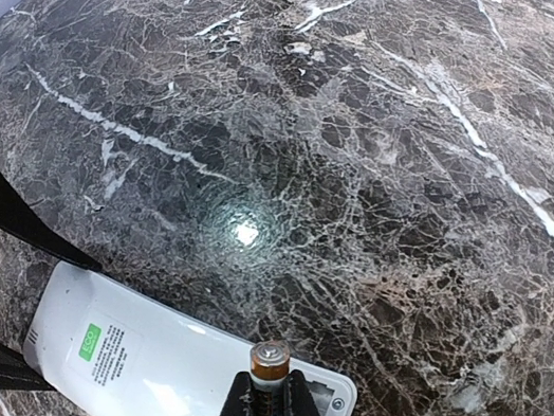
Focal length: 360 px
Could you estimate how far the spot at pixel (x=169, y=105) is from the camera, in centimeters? 20.2cm
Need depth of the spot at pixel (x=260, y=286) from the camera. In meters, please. 0.144m
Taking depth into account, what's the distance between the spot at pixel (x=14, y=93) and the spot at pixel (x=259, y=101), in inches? 9.5in
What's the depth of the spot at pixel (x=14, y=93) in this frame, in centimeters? 25.7cm
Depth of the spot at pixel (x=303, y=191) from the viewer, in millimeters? 161mm
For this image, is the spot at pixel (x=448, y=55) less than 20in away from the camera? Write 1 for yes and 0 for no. 1
